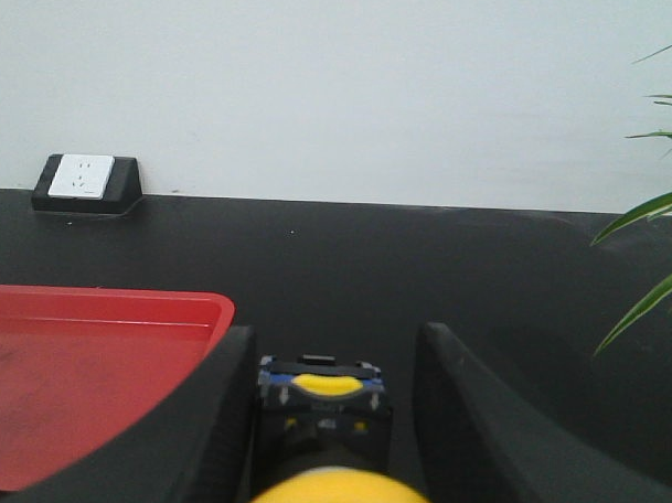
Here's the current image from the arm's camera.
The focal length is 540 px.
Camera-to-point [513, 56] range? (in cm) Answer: 83.1
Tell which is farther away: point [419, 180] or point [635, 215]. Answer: point [419, 180]
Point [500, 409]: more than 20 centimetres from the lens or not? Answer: no
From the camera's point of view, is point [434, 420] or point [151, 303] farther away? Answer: point [151, 303]
